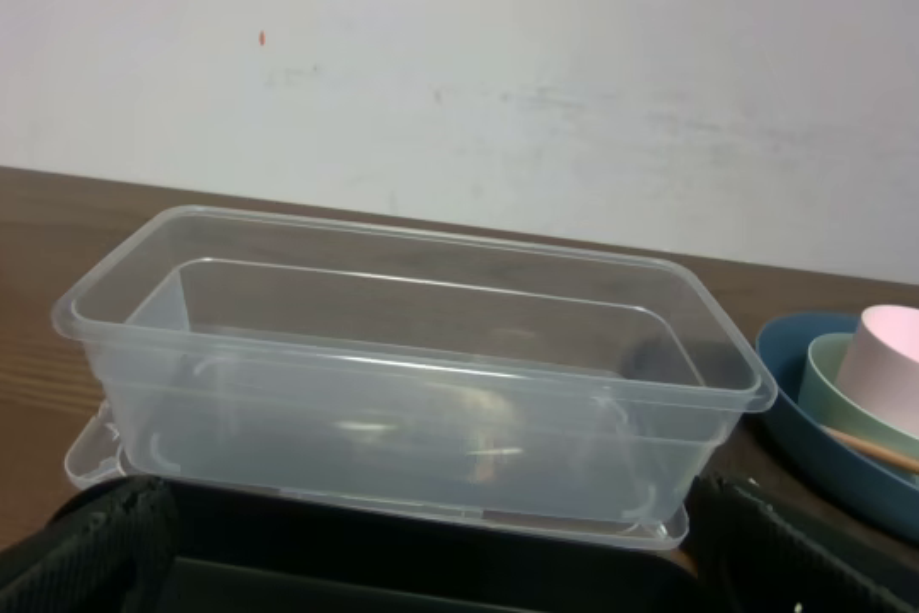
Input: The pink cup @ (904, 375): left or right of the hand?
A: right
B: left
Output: A
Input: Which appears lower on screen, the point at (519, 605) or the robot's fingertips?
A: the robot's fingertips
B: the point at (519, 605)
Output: B
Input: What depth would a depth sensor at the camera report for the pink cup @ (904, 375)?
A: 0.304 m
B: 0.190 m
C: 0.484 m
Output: A
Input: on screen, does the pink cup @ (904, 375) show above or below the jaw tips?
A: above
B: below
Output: A
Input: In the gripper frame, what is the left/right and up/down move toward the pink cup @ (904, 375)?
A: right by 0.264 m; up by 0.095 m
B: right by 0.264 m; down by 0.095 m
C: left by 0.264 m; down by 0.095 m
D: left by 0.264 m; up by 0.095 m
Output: B
